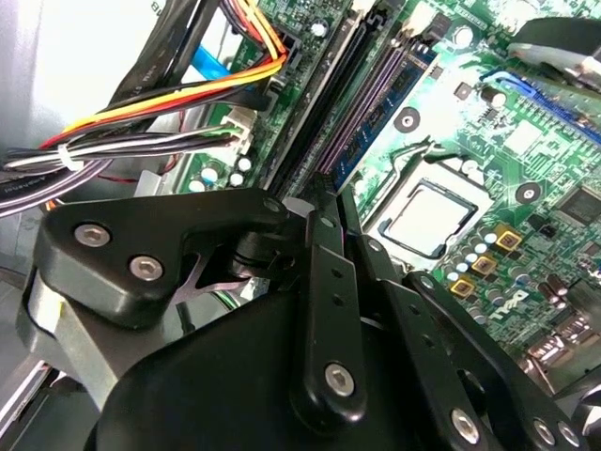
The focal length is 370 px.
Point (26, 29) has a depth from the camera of 173mm.
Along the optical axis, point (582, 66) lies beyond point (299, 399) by 33mm.
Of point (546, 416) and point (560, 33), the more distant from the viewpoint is point (560, 33).
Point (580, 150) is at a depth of 174mm.
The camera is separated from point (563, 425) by 84mm.
